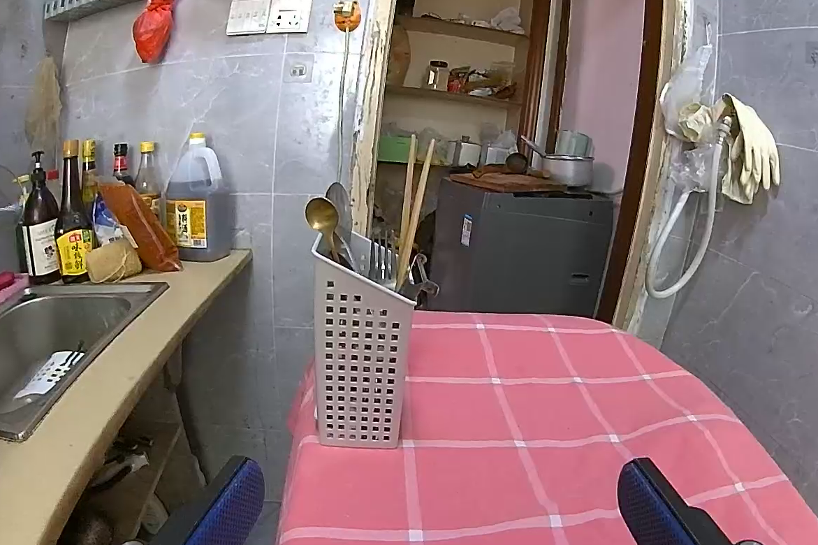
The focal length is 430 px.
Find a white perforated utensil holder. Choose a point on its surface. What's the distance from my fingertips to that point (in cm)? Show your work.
Where the fingertips would meet: at (440, 449), depth ≈ 13.1 cm
White perforated utensil holder: at (363, 363), depth ≈ 32.4 cm
Ahead = object depth − fingertip depth = 32.4 − 13.1 = 19.3 cm
Right of the fingertips ≈ -5.9 cm
Down from the fingertips ≈ -1.5 cm
Distance = √(ahead² + right² + down²) = √(19.3² + (-5.9)² + (-1.5)²) = 20.2 cm
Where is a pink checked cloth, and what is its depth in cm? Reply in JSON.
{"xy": [518, 515], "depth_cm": 30.1}
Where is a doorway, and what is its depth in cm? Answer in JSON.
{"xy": [600, 60], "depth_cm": 139.2}
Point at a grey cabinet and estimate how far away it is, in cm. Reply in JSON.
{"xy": [518, 256], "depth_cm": 135.0}
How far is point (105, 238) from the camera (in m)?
0.618
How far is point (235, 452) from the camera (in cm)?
105.2
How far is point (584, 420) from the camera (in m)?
0.432
